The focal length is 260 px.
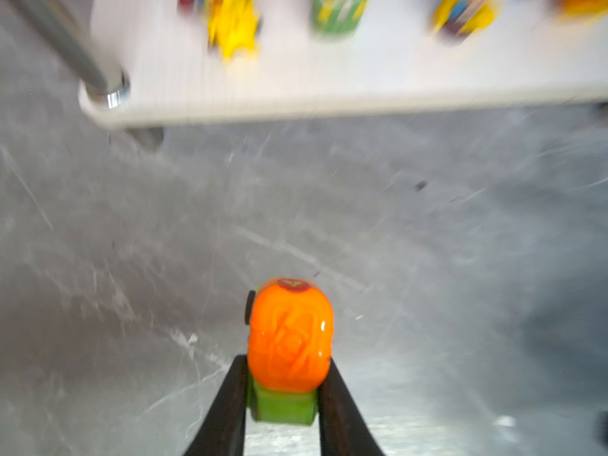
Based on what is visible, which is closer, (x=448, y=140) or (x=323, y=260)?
(x=323, y=260)

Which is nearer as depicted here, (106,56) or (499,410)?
(106,56)

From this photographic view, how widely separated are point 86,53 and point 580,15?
1.197ft

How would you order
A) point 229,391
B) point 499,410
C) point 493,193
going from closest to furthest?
point 229,391, point 499,410, point 493,193

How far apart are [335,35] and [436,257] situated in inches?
7.48

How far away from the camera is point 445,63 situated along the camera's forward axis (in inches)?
8.04

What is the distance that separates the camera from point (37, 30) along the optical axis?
0.402ft

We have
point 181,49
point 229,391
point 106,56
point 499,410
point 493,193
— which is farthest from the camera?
point 493,193

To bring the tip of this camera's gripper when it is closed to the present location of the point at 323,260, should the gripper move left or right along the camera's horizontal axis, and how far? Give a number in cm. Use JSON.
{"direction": "right", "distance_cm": 2.4}

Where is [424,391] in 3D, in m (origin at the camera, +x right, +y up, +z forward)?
(0.093, -0.120, 0.212)

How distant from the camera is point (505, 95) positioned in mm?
207

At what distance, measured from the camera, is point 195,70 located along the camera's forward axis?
0.605 ft

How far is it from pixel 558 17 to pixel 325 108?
20.8cm

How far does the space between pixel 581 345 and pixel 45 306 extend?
0.44 metres

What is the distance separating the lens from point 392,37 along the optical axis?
0.21m

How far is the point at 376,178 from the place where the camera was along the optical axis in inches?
9.83

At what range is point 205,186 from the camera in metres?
0.23

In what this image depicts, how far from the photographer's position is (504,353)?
8.82 inches

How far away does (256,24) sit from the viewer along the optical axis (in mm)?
170

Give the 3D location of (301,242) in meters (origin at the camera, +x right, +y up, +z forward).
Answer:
(-0.004, -0.012, 0.229)

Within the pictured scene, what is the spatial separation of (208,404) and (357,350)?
0.12 metres

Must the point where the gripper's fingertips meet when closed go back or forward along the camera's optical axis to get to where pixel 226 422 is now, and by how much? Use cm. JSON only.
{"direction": "back", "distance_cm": 3.0}

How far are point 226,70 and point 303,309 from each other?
183 millimetres

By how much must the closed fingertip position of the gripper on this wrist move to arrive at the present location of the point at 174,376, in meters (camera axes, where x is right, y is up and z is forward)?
(-0.094, -0.060, 0.101)

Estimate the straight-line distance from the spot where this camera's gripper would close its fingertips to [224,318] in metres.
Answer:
0.13

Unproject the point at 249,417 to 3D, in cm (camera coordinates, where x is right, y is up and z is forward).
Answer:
(-4.2, -13.4, 19.3)

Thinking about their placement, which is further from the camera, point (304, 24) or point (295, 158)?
point (295, 158)
